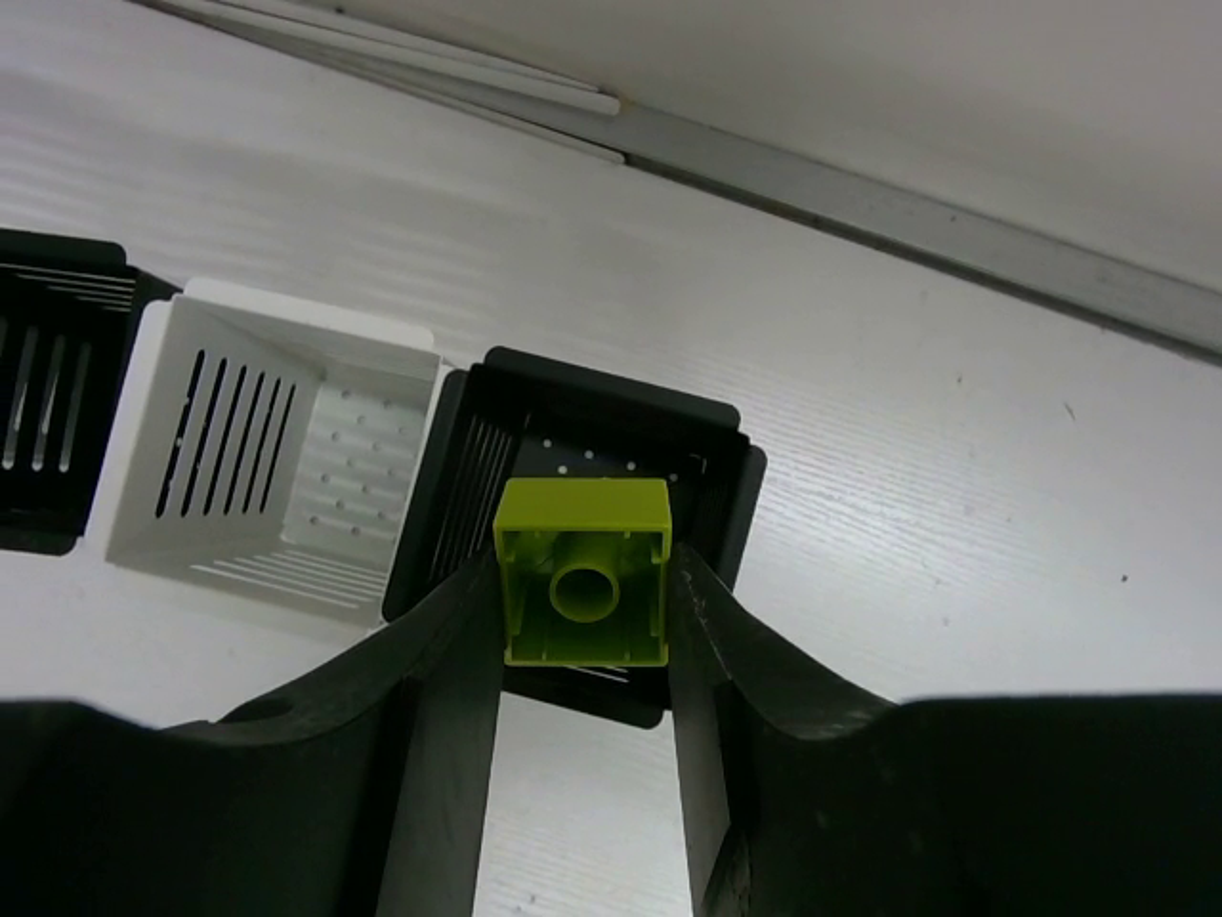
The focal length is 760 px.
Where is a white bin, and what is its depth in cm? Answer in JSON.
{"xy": [264, 449], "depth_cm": 27.2}
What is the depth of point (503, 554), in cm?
13.8
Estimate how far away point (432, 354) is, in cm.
20.1
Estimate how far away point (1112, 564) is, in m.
0.30
